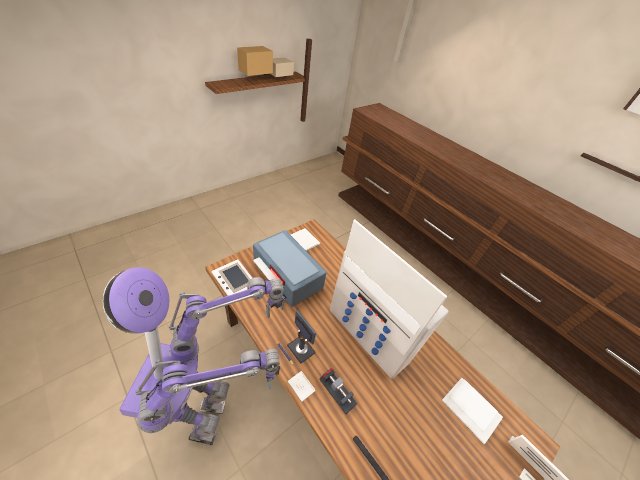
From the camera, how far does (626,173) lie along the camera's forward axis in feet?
8.32

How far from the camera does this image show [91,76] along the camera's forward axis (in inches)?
104.93

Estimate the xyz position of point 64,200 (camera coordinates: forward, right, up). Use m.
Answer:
(3.124, -2.622, 0.405)

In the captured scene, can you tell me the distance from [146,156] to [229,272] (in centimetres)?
204.5

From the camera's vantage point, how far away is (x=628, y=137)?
8.198 ft

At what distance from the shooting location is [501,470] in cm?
159.1

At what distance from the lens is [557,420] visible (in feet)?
8.40

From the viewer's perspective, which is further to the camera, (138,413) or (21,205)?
(21,205)

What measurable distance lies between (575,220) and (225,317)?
3.09 meters

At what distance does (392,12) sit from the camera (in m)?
3.63

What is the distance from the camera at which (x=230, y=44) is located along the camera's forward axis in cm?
321.8

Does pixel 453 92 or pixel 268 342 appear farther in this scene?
pixel 453 92

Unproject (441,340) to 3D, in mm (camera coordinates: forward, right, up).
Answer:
(2089, 834, -690)

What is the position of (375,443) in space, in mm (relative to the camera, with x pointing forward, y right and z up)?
(1609, 293, -1076)

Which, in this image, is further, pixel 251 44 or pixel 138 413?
pixel 251 44

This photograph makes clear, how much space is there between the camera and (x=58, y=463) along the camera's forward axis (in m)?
1.99

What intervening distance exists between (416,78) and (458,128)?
2.683ft

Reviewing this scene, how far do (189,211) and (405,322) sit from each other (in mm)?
3203

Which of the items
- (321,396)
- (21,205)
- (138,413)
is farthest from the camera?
(21,205)

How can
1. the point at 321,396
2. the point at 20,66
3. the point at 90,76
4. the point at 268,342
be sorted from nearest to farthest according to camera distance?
1. the point at 321,396
2. the point at 268,342
3. the point at 20,66
4. the point at 90,76

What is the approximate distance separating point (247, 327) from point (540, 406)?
260.8 centimetres

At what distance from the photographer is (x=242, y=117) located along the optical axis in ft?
12.54

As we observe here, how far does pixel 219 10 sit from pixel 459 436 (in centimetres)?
397.1
